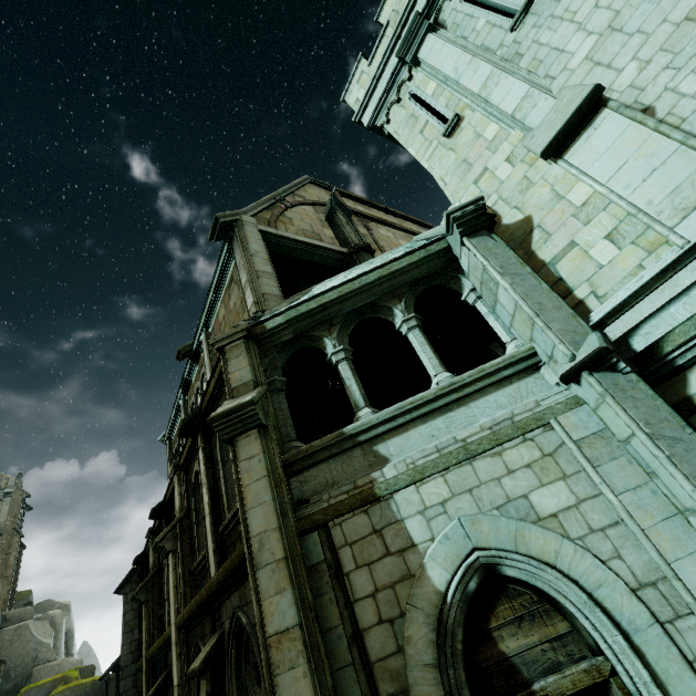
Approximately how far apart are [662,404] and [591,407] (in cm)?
68

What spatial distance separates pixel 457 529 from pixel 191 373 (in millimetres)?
13283

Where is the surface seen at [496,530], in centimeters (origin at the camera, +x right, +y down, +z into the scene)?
(171, 211, 410)

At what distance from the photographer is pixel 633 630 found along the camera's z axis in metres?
3.41

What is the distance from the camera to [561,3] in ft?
19.6

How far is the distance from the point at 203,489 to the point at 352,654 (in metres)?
4.73

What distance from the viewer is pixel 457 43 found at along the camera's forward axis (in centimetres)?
765

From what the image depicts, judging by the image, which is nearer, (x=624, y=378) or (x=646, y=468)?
(x=646, y=468)

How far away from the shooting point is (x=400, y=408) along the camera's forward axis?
17.2ft

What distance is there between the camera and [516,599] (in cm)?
385

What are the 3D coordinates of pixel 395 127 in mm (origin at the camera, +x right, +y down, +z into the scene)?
(1250, -5841, 9403)

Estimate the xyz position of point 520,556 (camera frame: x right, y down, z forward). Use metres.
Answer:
(1.88, 2.27, 3.87)

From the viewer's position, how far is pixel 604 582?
11.9ft

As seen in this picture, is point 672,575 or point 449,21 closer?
point 672,575

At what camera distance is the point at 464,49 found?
24.3 ft

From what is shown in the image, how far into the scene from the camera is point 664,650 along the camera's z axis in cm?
329

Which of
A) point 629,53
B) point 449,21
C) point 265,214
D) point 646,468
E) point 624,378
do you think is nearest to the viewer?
point 646,468

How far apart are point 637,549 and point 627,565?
0.21 metres

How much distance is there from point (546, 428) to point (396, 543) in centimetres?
238

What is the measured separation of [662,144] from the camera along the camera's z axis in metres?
4.19

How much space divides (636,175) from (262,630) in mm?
6984

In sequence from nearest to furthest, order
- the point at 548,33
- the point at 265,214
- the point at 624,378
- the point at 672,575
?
the point at 672,575
the point at 624,378
the point at 548,33
the point at 265,214

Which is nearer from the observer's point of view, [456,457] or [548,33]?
[456,457]
